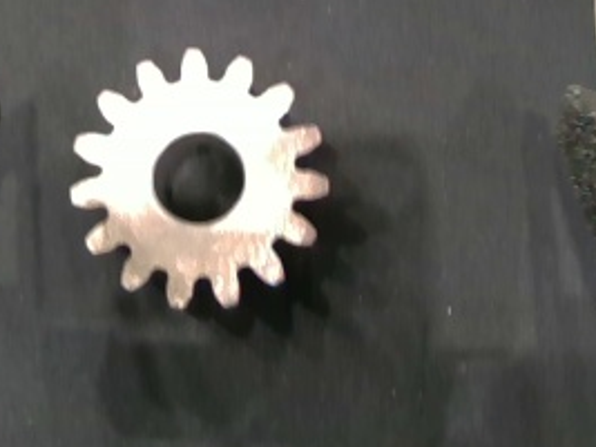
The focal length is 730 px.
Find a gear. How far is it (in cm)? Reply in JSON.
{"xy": [195, 246], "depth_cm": 11.7}
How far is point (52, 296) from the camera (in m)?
0.141
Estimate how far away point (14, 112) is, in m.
0.144
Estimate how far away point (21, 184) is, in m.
0.143
